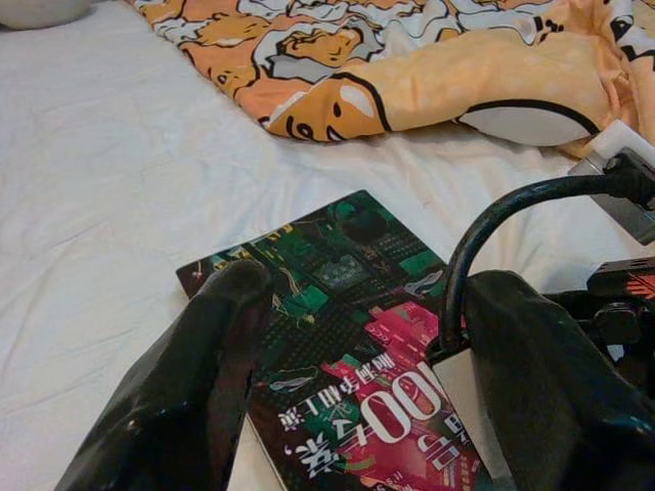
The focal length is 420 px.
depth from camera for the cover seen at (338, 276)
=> Approximately 9.3 inches.
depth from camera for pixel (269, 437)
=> Approximately 7.0 inches.
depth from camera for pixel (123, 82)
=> Approximately 20.7 inches.
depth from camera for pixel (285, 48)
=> Approximately 20.6 inches.
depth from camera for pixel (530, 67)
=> Approximately 12.2 inches.
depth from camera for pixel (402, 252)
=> Approximately 9.9 inches.
